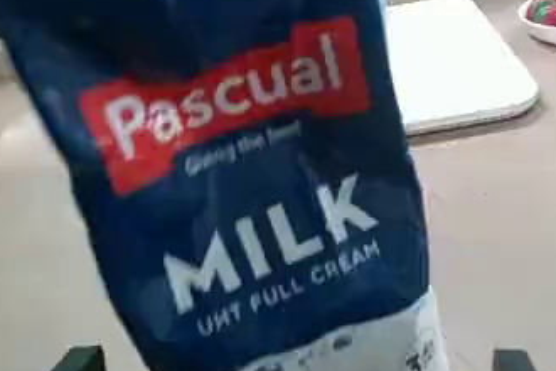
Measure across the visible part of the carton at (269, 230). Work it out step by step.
True size ≈ 6.7 cm
Edge pixels: (101, 274), (421, 192)
Apparent size = √((421 − 101)² + (274 − 192)²) = 330 px
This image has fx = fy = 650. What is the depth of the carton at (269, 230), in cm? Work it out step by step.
Depth = focal length × true size ÷ apparent size = 650 × 6.7 ÷ 330 = 13.2 cm
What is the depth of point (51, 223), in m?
0.469
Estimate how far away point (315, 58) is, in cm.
12.4
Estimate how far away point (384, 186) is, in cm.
13.6
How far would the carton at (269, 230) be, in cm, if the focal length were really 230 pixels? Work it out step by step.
Depth = focal length × true size ÷ apparent size = 230 × 6.7 ÷ 330 = 4.7 cm
